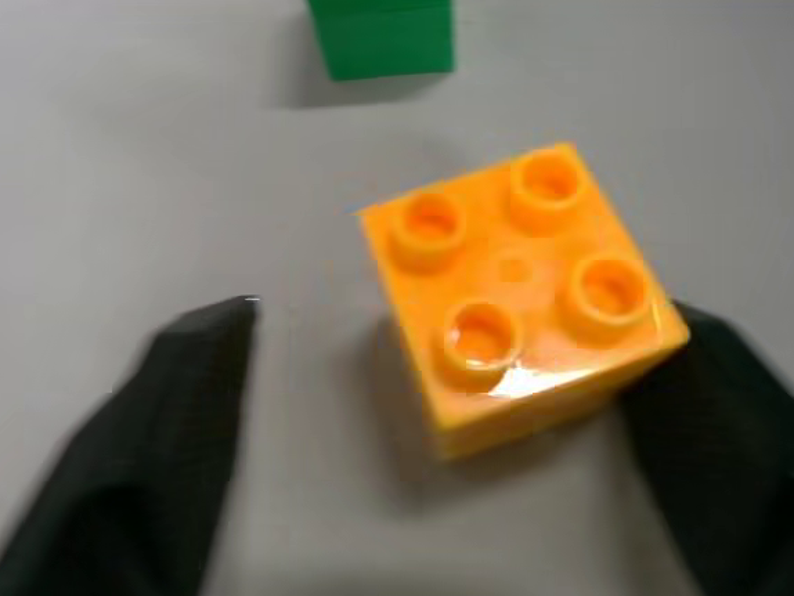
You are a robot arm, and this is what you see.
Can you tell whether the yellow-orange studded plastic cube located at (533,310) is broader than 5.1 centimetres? nope
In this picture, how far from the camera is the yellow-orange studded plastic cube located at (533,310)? Close to 7.8 centimetres.
